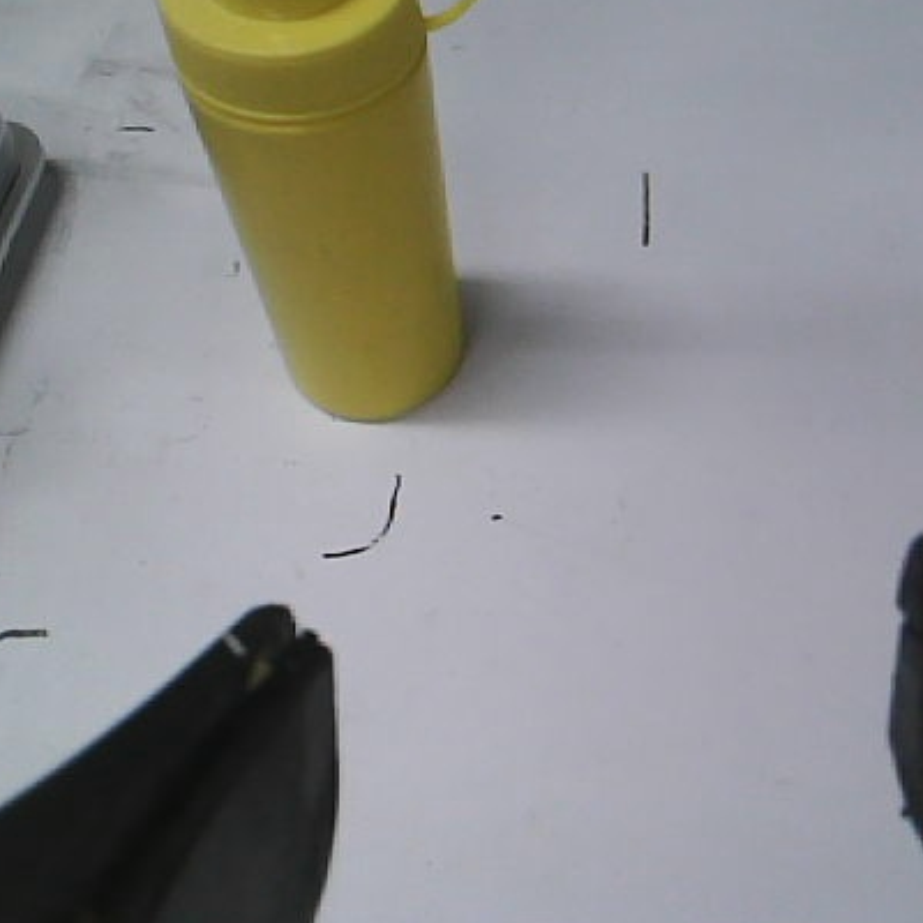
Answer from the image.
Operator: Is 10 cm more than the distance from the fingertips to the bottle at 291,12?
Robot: No.
